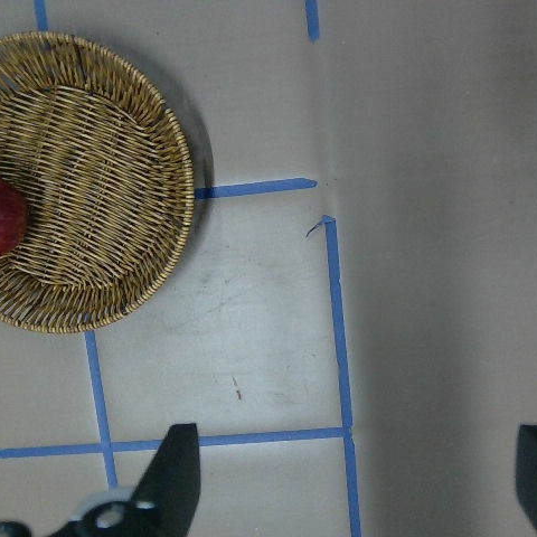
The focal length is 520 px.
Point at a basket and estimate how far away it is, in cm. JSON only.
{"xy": [46, 111], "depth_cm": 45.7}
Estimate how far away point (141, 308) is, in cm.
48.8
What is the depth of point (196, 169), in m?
0.466
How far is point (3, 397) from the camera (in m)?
0.508
